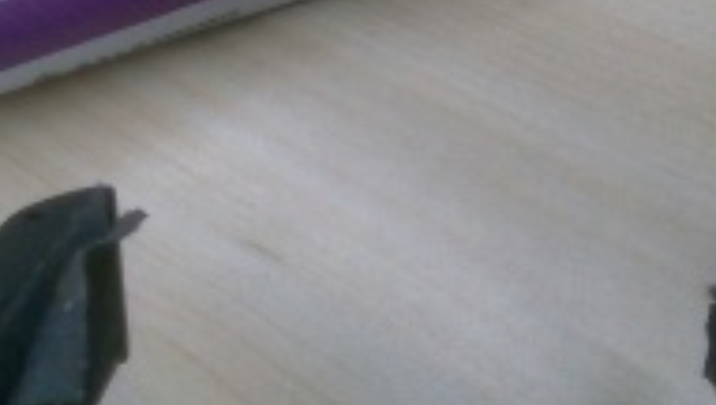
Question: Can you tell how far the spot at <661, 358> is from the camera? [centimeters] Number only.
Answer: 12.7

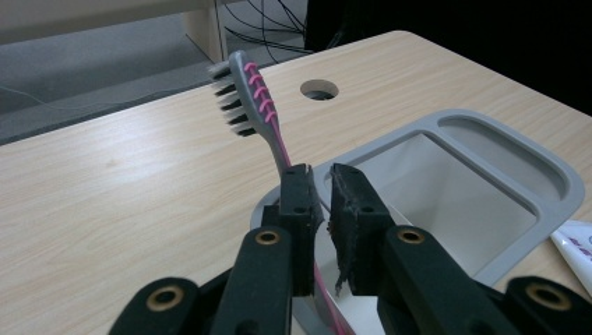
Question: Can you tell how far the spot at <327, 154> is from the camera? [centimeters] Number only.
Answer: 31.5

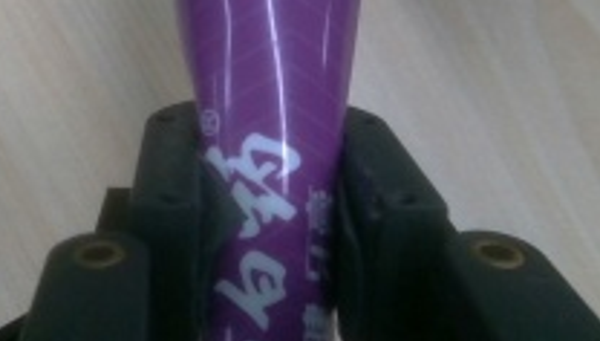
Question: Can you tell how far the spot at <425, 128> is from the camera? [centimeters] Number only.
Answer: 17.6

